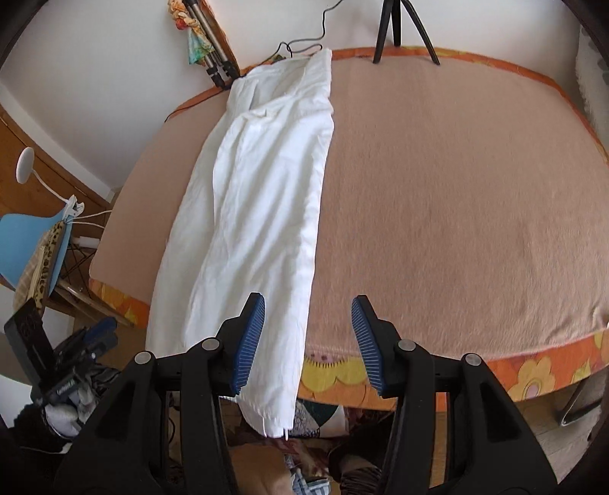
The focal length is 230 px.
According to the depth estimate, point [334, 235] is 0.214 meters from the camera.
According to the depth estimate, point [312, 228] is 0.216 meters from the camera.
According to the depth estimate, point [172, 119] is 0.560 meters from the camera.
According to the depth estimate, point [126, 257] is 0.327 meters from the camera.
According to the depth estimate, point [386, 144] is 0.245 meters from the camera.
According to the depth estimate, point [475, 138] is 0.213 meters from the camera.
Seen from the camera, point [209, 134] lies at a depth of 0.366 meters.
